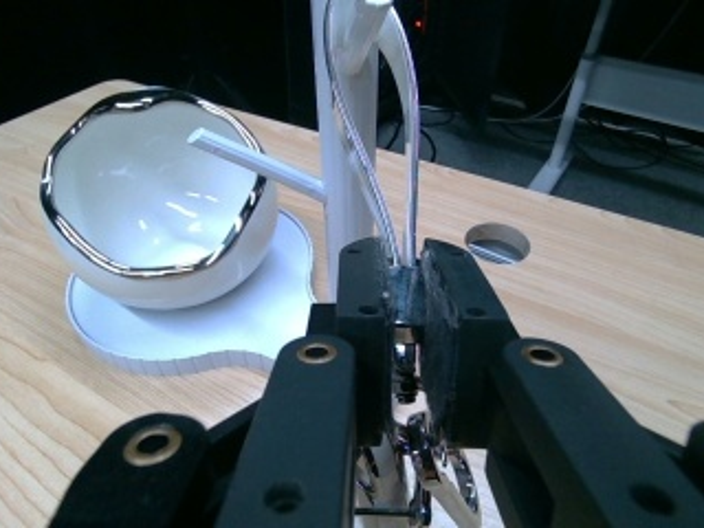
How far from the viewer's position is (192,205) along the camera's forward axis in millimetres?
340

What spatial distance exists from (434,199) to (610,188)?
1405 mm

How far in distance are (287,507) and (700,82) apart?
63.63 inches

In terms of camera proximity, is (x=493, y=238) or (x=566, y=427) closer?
(x=566, y=427)

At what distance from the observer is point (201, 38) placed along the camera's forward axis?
56.45 inches

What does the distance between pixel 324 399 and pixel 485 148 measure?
1798mm

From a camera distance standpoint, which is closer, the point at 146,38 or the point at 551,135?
the point at 146,38

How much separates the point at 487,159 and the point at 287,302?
59.86 inches

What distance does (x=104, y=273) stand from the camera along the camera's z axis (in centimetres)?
25.6

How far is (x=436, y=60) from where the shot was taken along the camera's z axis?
177.3 cm

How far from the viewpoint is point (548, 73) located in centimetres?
178.6

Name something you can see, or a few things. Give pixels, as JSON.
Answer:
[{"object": "thin silvery chain", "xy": [412, 199]}]

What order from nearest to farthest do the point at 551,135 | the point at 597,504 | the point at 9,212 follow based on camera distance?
the point at 597,504 < the point at 9,212 < the point at 551,135

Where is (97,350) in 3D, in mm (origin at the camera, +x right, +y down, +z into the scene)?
(-153, 52, 291)

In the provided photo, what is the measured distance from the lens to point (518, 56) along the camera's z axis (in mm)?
1823

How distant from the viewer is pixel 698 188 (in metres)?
1.553

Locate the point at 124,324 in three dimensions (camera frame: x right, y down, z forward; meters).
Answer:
(-0.142, 0.038, 0.302)

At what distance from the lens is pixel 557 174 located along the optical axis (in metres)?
1.550
